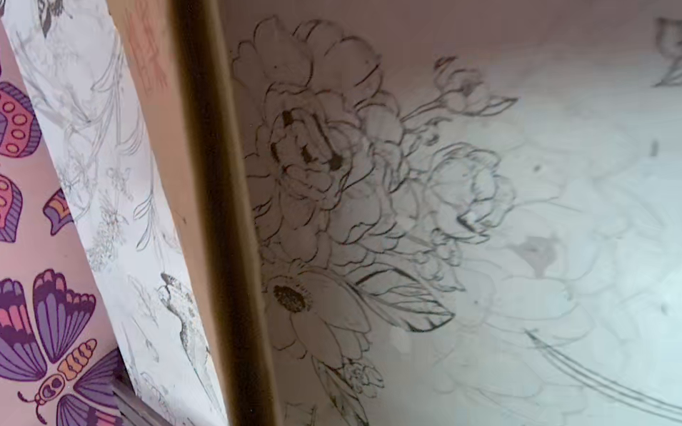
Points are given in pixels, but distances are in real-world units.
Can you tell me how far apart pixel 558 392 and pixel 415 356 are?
53 mm

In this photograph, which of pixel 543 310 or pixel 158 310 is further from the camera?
pixel 158 310

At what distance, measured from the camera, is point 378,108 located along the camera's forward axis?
6.97 inches

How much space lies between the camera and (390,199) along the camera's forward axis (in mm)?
188

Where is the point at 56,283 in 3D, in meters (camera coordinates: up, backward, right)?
(-0.080, -0.521, -0.341)

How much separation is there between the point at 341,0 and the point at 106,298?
418mm

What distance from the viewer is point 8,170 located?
475mm

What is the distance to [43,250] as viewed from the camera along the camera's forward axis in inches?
19.99

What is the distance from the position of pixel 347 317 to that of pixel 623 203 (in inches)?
4.71

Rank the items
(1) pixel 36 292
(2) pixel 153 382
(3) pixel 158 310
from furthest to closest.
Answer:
(1) pixel 36 292
(2) pixel 153 382
(3) pixel 158 310

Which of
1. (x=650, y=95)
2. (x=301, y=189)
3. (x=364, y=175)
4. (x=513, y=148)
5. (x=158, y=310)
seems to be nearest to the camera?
(x=650, y=95)

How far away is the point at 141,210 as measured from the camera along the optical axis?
0.34 meters

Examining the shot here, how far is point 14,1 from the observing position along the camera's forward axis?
359 millimetres

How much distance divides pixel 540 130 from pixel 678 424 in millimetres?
83

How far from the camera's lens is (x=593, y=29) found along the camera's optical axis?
132mm

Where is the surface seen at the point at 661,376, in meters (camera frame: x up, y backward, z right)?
(-0.041, -0.153, 0.084)

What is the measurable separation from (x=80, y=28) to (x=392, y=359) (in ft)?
0.92

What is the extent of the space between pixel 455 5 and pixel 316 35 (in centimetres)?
5.4

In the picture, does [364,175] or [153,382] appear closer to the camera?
[364,175]

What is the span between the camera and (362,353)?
9.09 inches

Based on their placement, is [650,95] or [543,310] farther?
[543,310]

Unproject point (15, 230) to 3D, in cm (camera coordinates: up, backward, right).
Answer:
(-1.9, -48.3, -36.9)

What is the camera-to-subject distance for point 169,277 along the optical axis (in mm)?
344
